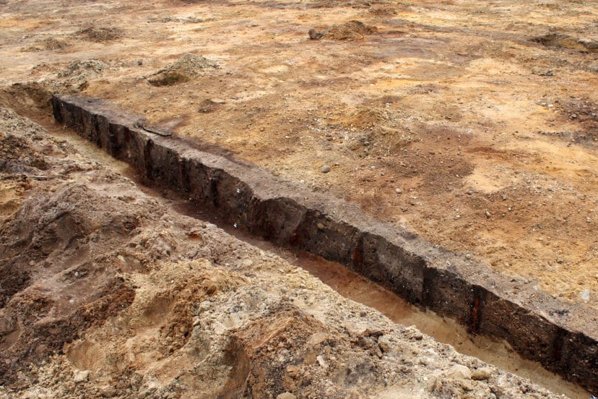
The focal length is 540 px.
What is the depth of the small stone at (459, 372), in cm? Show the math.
Edge pixels: (448, 371), (471, 371)
True size ≈ 12.5 cm
Apparent size = 471 - 448 = 23 px
Distance from the camera = focal length · true size / apparent size = 540 · 12.5 / 23 = 293.5 cm
